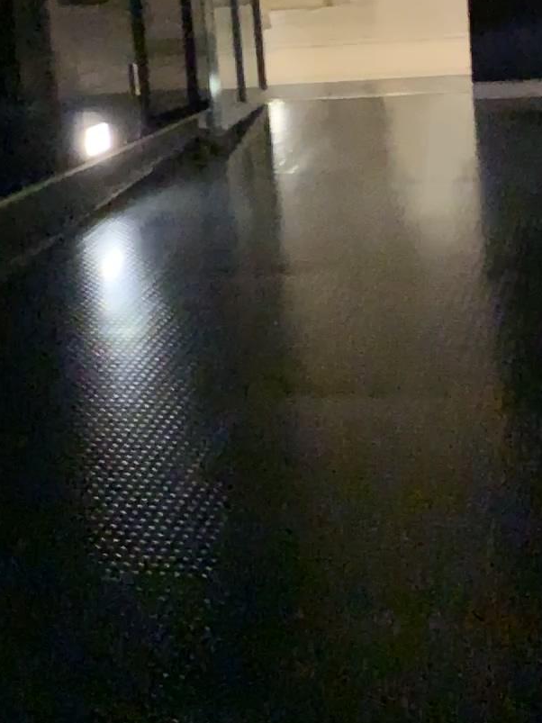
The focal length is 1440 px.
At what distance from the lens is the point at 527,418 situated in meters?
3.83

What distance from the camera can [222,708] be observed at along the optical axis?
283 cm

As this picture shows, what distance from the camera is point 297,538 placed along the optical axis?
341 cm

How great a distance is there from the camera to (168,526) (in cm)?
353
